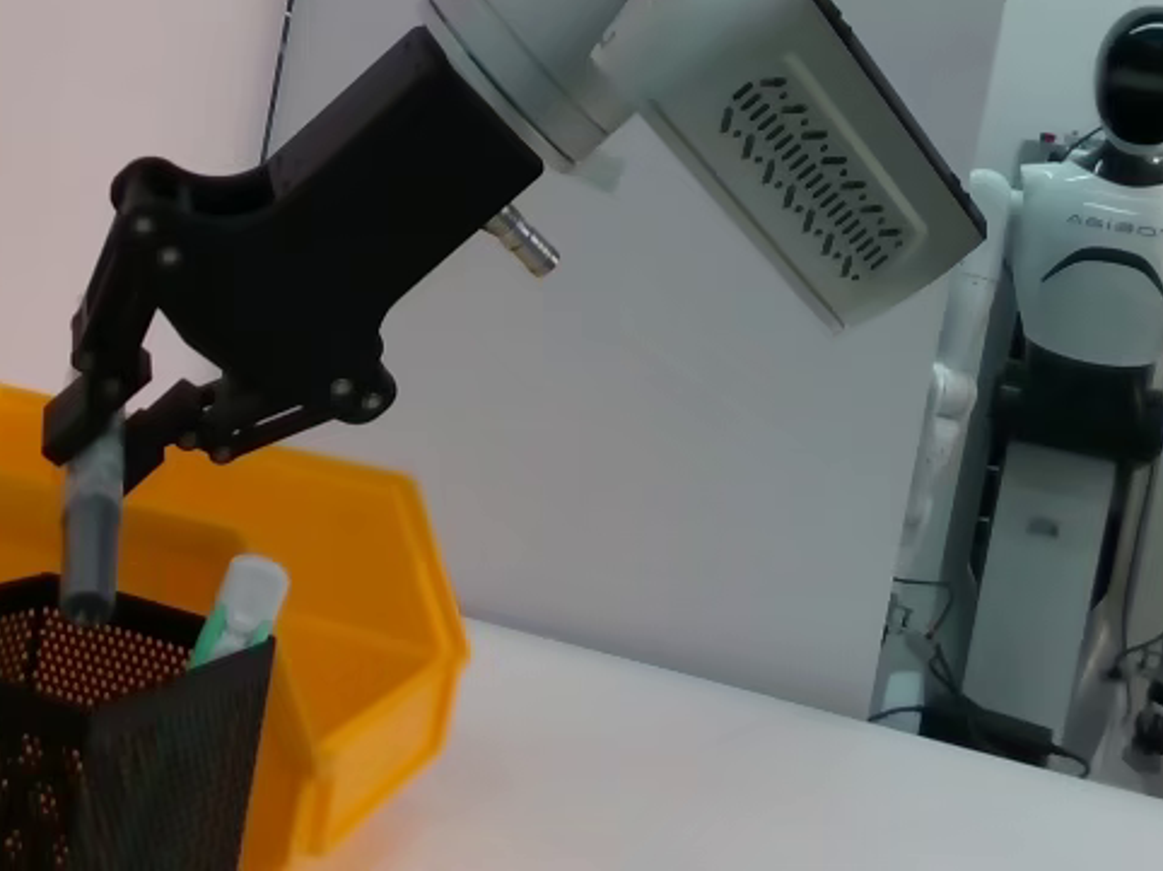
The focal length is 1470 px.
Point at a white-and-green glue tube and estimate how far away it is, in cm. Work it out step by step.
Position in the image: (237, 614)
Edge pixels: (225, 658), (267, 558)
Size in the image = sqrt((267 - 225)^2 + (658 - 558)^2) = 108 px
Actual size ≈ 2.5 cm
Depth = focal length * actual size / size in the image = 1470 * 2.5 / 108 = 34.0 cm
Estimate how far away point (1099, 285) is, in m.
2.277
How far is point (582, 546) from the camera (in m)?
0.823
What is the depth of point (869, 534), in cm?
79.2
